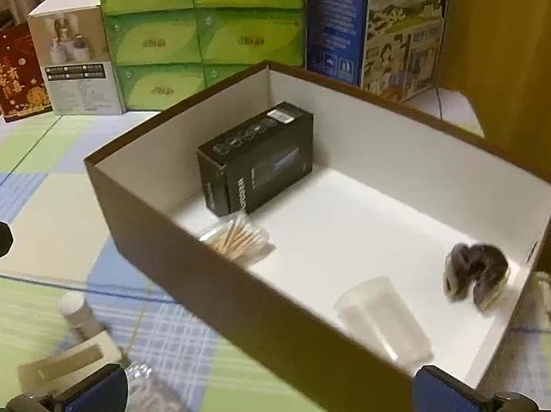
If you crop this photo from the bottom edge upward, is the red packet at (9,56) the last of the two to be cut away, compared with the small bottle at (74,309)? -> yes
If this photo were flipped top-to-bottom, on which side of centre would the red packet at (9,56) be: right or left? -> left
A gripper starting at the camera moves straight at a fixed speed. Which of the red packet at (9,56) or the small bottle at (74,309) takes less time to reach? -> the small bottle
